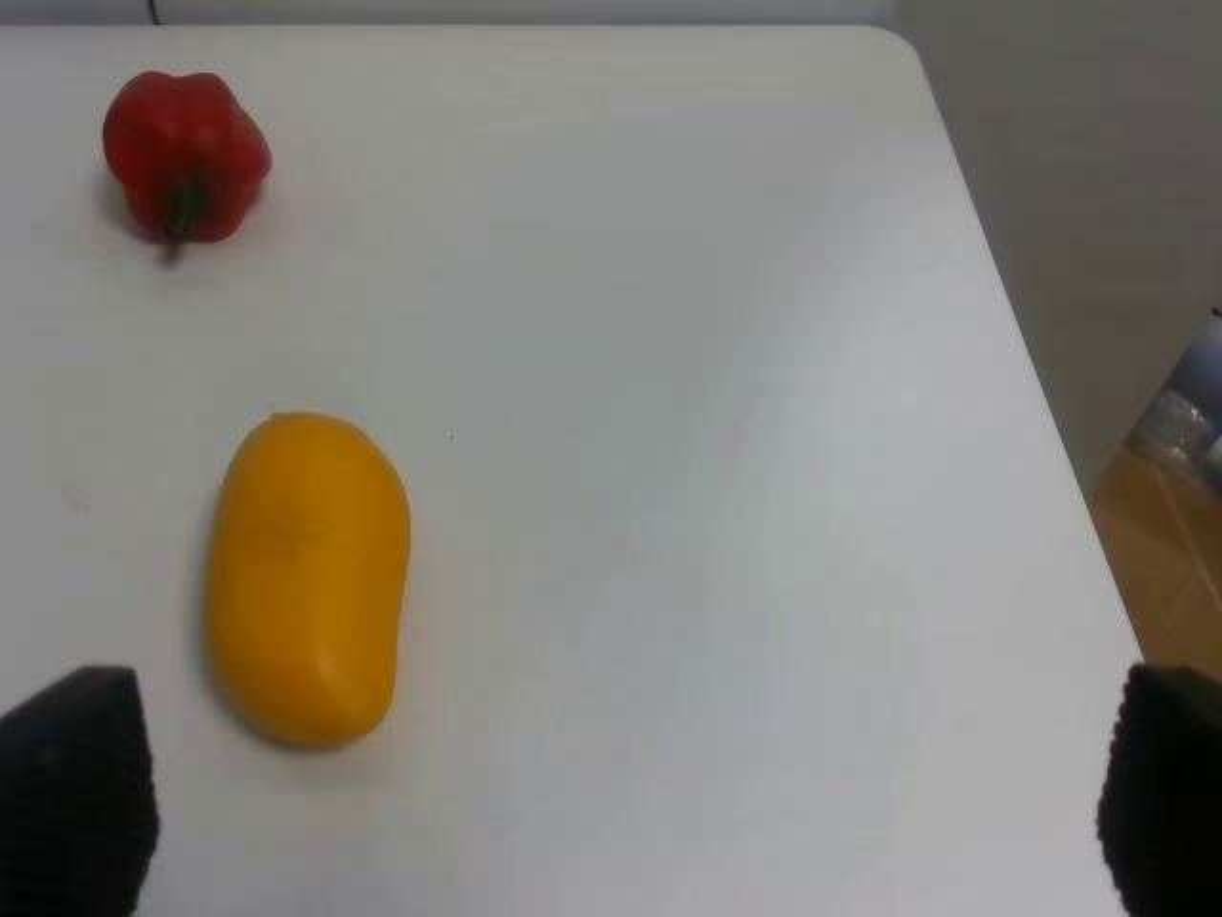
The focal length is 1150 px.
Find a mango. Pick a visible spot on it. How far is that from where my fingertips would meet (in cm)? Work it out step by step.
Where the fingertips would meet: pixel (651, 761), depth ≈ 12.0 cm
Mango: pixel (312, 526), depth ≈ 37.4 cm
Forward = object depth - fingertip depth = 37.4 - 12.0 = 25.4 cm
Right of the fingertips ≈ -10.0 cm
Down from the fingertips ≈ -1.1 cm
Straight-line distance = sqrt(forward^2 + right^2 + down^2) = sqrt(25.4^2 + (-10.0)^2 + (-1.1)^2) = 27.3 cm
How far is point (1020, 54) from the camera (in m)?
0.69
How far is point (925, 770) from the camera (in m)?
0.38
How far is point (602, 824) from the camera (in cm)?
37.1
